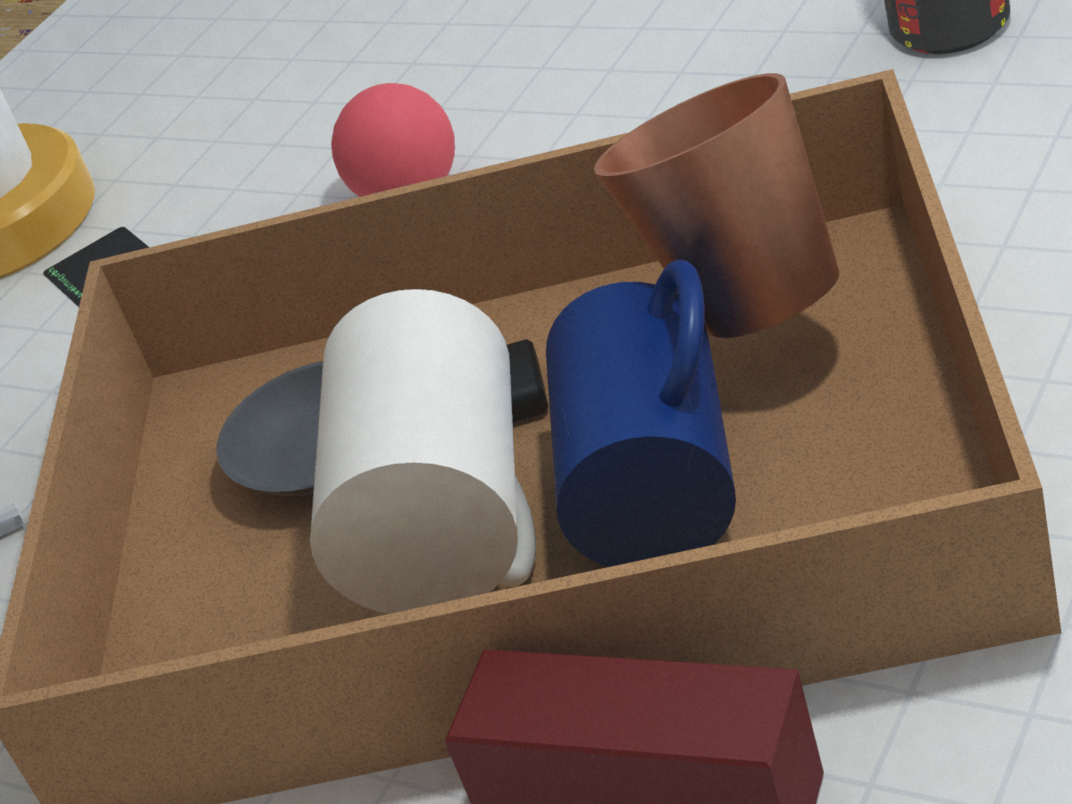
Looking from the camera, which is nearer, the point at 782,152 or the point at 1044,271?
the point at 782,152

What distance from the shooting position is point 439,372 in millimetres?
802

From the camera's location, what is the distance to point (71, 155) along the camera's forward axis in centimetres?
118.2

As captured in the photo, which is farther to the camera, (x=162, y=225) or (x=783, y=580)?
(x=162, y=225)

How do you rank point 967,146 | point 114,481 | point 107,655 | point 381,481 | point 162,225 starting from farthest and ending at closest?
1. point 162,225
2. point 967,146
3. point 114,481
4. point 107,655
5. point 381,481

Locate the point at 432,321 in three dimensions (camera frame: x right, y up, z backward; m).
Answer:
(-0.042, 0.033, -0.828)

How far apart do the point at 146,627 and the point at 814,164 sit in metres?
0.381

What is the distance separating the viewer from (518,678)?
28.83 inches

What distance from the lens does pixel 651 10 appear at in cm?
121.0

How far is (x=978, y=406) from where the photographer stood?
32.45 inches

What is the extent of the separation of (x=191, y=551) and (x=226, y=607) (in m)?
0.047

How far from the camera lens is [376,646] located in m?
0.752

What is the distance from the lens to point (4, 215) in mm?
1143

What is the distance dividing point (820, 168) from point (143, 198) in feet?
1.394

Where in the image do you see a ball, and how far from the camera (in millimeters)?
(391, 139), 1064 millimeters

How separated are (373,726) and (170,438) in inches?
10.55

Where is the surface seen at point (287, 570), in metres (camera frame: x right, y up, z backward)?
(-0.110, -0.074, -0.897)

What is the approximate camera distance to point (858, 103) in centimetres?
95.4
